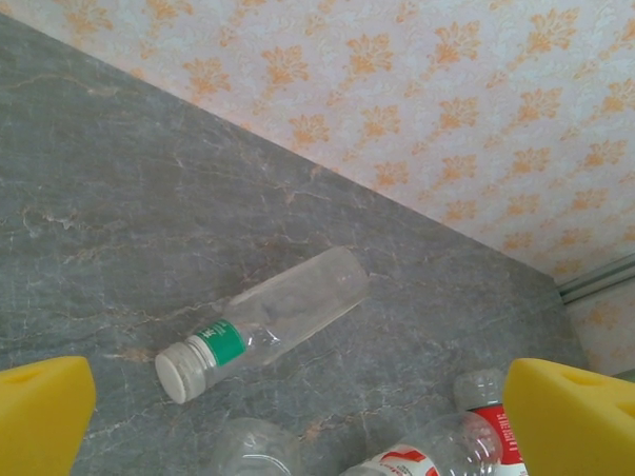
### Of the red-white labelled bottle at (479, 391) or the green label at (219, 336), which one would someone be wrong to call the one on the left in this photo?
the red-white labelled bottle

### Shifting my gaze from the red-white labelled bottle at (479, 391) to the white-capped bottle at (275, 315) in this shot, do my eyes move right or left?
left

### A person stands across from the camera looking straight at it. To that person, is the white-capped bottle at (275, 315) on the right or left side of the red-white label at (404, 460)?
right

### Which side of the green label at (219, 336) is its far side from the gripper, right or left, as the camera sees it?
left

